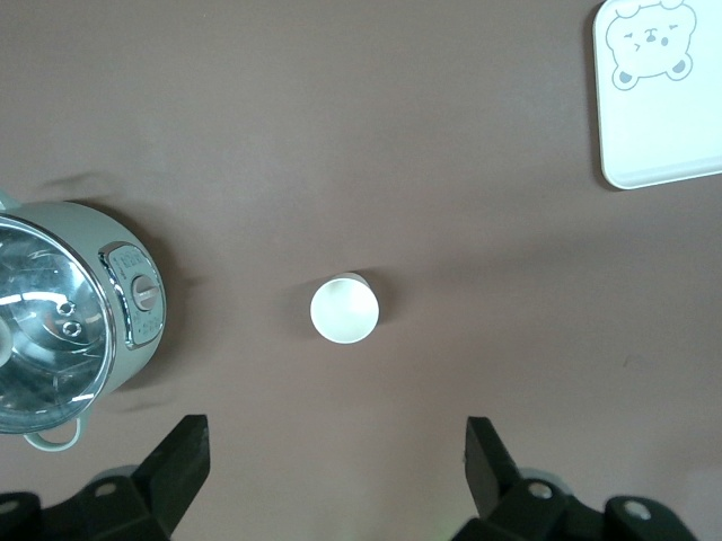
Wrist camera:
Give me the depth of point column 97, row 295. -> 43.7 cm
Between point column 449, row 484 and point column 133, row 154, what's closest to the camera? -> point column 133, row 154
Verify: point column 221, row 32 has smaller depth from the camera than point column 128, row 400. Reply YES or NO. -> YES
How far back from the lens is point column 671, row 426? -> 60.2 cm
Determine whether point column 618, row 488 is positioned at a distance of less than 45 cm from the camera. Reply YES or NO. -> NO
Length of the straight line joining point column 671, row 426 and point column 128, row 400? -> 76.0 cm
